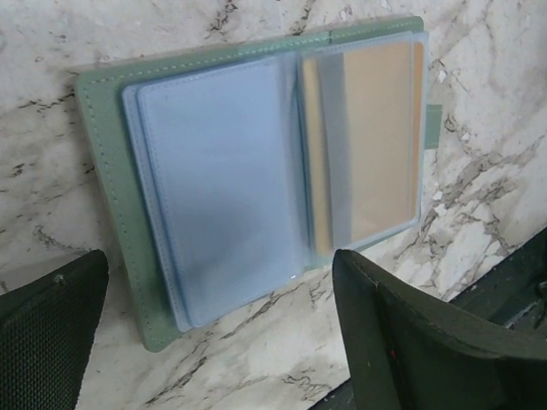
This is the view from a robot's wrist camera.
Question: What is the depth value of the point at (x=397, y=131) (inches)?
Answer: 7.8 inches

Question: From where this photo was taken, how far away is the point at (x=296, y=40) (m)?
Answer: 0.169 metres

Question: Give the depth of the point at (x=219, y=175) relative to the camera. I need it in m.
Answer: 0.155 metres

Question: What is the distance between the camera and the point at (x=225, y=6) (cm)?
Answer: 15.1 centimetres

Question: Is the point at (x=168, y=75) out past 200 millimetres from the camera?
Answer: no

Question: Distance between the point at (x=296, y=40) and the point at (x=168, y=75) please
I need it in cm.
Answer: 5.6 centimetres

